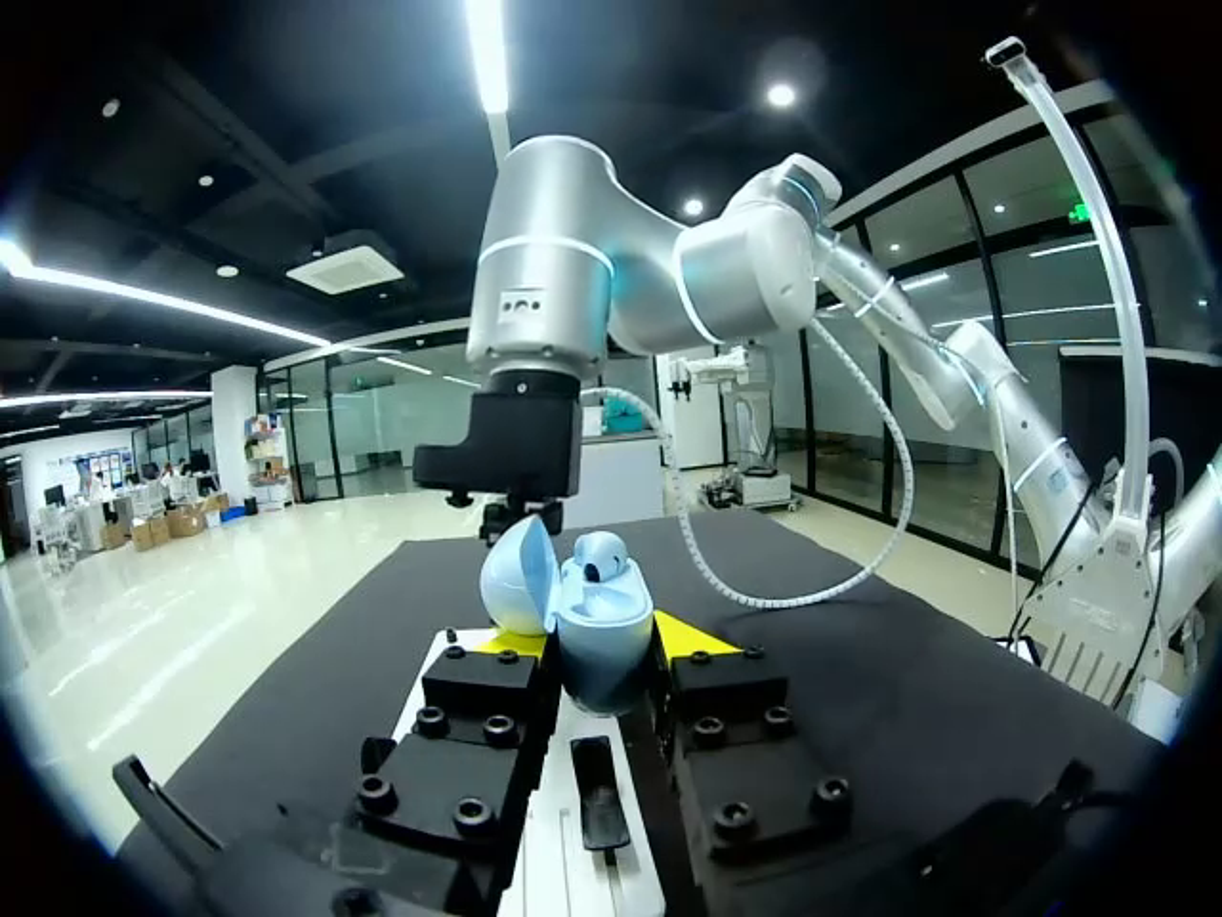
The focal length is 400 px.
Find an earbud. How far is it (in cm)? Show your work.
Location: (600, 553)
Edges: (573, 556), (627, 556)
Size in pixels = 627 - 573 = 54 px
True size ~ 1.5 cm
Distance from the camera = focal length * true size / size in pixels = 400 * 1.5 / 54 = 11.1 cm
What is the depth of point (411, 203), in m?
2.232
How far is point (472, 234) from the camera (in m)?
2.906
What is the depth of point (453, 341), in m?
4.764
